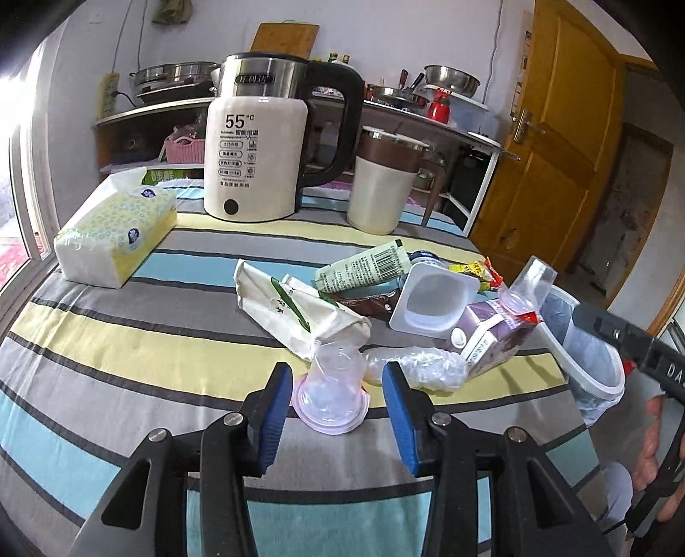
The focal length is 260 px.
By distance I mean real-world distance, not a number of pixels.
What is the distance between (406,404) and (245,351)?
0.396 feet

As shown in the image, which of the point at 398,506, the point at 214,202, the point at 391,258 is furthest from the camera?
the point at 214,202

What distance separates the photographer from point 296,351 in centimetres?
17.1

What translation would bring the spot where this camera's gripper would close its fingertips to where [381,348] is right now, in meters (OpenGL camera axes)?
(0.028, 0.002, -0.041)

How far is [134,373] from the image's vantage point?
131 millimetres

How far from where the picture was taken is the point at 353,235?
1.095ft

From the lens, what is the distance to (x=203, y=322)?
7.07 inches

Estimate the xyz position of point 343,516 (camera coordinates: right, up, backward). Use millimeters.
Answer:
(2, -110, -100)

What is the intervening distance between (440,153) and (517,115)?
1.546ft

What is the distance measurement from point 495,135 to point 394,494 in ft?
5.420

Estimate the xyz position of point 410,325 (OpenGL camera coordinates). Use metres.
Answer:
(0.059, -0.022, -0.211)

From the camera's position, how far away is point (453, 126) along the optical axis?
2.644 ft

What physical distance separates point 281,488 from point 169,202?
0.297 metres

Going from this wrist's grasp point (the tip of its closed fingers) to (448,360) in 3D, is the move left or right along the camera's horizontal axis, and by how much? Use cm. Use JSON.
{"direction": "right", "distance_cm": 7.3}

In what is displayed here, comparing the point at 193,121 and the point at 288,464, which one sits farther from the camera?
the point at 193,121

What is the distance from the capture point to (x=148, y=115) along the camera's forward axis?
70.4 centimetres

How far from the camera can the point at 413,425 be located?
76 mm

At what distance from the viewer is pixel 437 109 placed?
742 millimetres

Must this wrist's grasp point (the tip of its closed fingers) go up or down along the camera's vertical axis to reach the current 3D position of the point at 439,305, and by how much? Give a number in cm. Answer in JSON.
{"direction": "up", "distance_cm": 3.0}

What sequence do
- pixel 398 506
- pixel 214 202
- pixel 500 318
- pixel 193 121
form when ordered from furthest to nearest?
pixel 193 121 > pixel 214 202 > pixel 500 318 > pixel 398 506

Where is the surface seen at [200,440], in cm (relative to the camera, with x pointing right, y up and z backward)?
(-4.6, -4.7, -6.9)

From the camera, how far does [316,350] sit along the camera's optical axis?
150mm

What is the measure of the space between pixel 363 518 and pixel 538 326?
0.298 metres

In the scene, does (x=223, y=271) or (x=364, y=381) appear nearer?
(x=364, y=381)

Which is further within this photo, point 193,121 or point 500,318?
point 193,121

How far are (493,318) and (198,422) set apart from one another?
20.2 cm

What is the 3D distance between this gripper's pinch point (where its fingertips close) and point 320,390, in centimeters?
3.4
